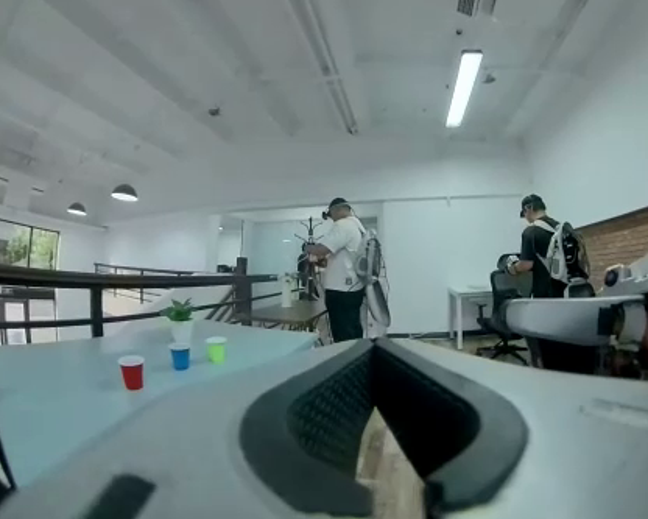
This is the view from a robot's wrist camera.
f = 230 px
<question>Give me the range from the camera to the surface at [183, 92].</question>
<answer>305.8 cm.</answer>
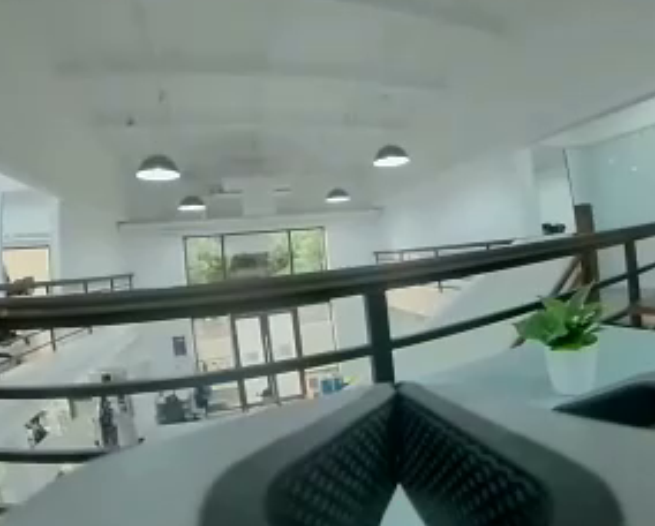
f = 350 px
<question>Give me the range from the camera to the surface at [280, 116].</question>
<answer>551.1 cm.</answer>
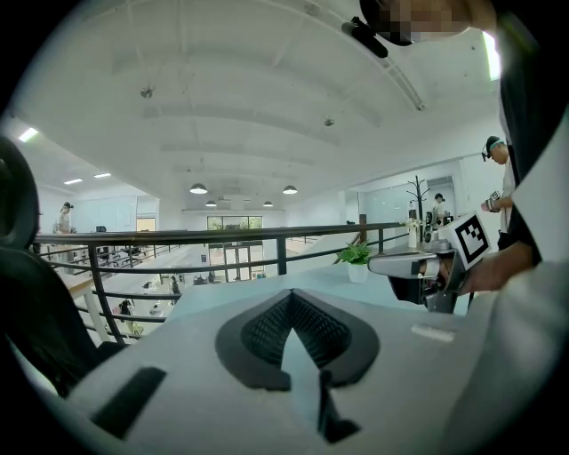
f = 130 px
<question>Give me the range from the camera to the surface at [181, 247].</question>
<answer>567.1 cm.</answer>
